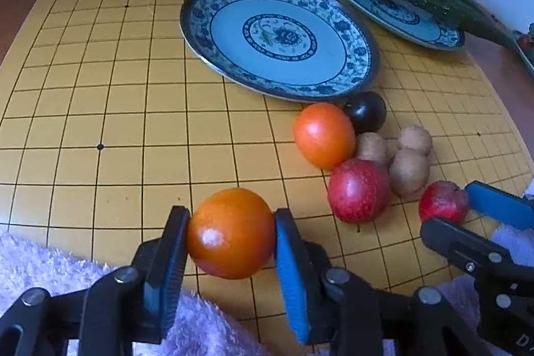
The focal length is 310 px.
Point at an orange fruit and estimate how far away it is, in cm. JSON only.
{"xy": [230, 230], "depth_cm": 10.2}
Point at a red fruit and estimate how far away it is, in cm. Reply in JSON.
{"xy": [357, 184], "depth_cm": 12.8}
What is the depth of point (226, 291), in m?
0.123
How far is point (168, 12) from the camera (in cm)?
22.7
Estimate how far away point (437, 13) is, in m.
0.251
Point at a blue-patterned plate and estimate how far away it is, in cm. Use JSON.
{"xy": [276, 35], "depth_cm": 21.8}
